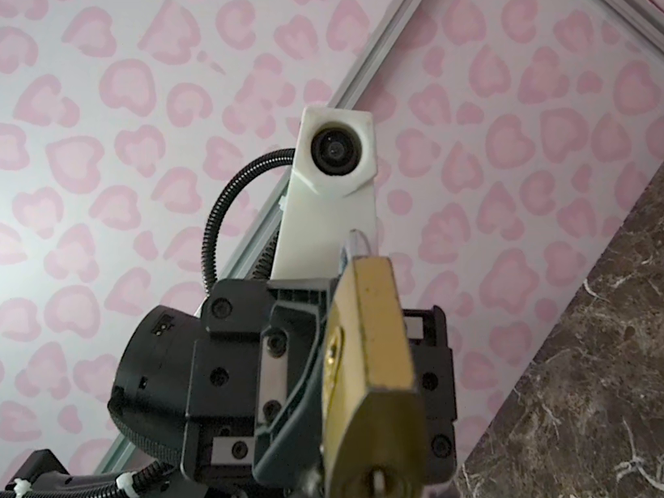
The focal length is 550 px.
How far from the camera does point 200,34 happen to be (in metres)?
0.707

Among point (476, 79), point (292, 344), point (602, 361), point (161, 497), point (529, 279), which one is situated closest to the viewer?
point (292, 344)

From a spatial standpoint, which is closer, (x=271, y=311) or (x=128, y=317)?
(x=271, y=311)

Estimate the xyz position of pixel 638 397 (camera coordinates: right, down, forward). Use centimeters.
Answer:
(30.1, 13.5, 52.1)

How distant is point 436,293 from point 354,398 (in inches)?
27.69

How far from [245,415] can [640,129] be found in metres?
0.743

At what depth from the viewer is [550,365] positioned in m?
0.675

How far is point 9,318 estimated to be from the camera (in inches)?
29.87

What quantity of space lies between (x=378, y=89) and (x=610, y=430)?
0.468 meters

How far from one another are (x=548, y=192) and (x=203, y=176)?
18.92 inches

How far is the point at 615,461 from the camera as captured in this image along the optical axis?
1.666 ft

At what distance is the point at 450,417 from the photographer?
0.716 ft

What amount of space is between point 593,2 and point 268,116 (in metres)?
0.471

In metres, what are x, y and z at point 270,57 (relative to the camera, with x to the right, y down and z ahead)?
(-0.078, -0.237, 0.712)

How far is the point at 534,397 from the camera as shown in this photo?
67.1 centimetres

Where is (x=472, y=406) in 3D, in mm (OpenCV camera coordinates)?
(210, 215, 805)

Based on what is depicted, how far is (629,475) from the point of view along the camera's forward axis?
487mm

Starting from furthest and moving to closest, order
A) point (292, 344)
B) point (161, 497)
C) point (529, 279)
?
point (529, 279) → point (161, 497) → point (292, 344)

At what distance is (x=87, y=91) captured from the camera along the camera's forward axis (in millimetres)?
716

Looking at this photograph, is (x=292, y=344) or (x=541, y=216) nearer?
(x=292, y=344)

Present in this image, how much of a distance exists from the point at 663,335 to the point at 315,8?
546 mm

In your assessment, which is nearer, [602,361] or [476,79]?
[602,361]

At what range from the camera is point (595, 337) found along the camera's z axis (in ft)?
2.058
